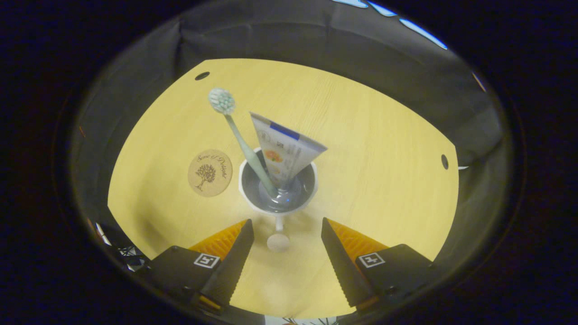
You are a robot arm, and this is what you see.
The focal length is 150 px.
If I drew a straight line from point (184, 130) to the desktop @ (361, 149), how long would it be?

34.8 cm.

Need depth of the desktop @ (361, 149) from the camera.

22.9 cm.

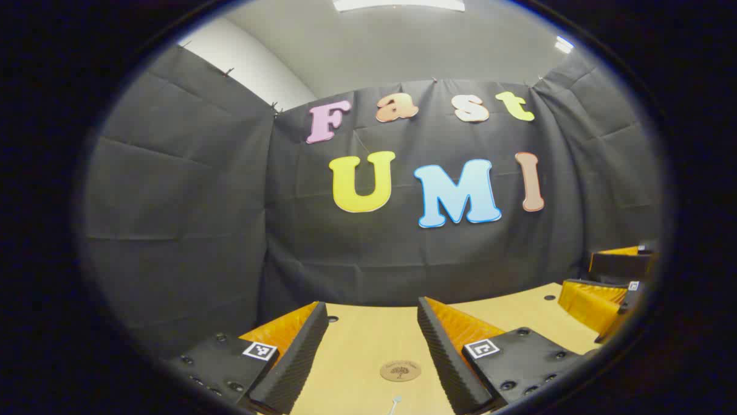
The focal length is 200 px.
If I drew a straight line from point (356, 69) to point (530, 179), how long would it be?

266.7 cm.

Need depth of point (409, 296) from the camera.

86.8 cm.

